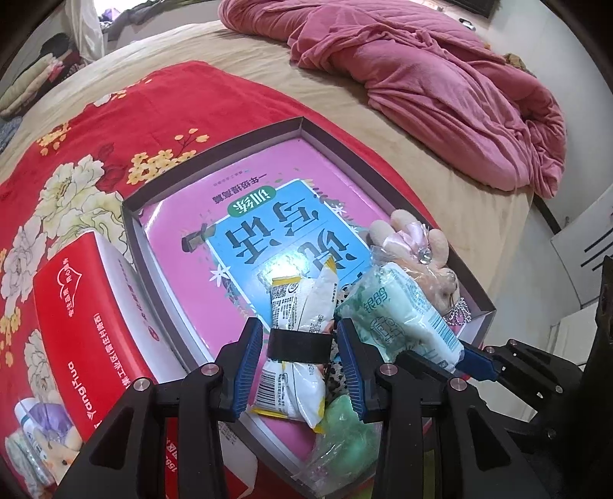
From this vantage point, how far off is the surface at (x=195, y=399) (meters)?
About 0.058 m

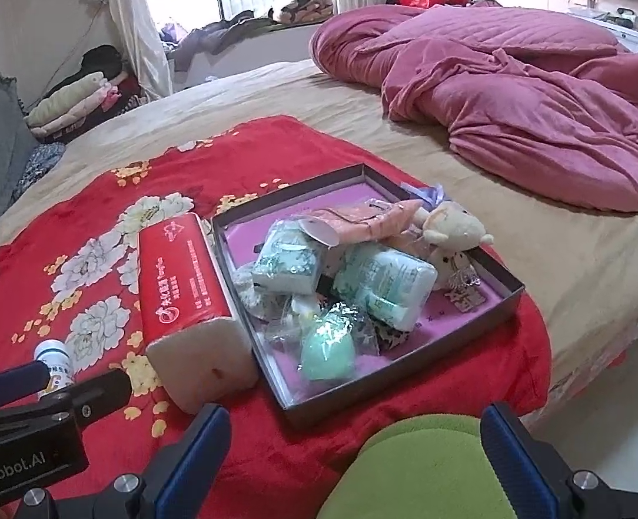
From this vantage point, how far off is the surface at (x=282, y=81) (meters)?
About 1.309 m

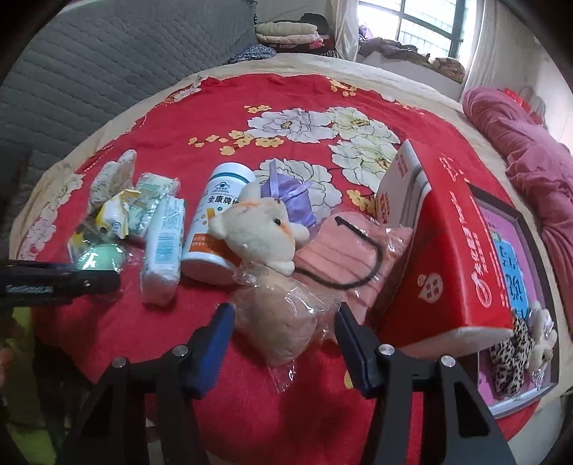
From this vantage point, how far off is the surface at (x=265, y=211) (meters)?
About 0.143 m

